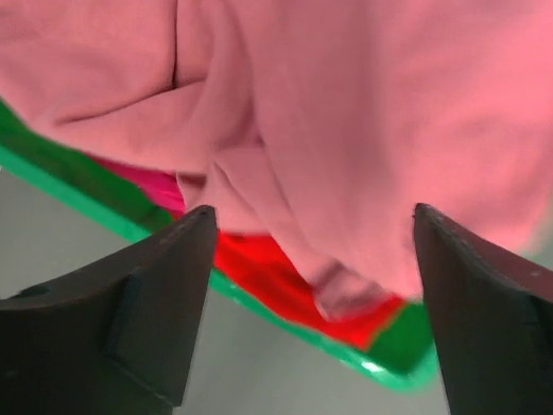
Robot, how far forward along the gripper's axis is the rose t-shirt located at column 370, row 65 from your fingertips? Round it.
5 cm
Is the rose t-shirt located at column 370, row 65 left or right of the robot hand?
right
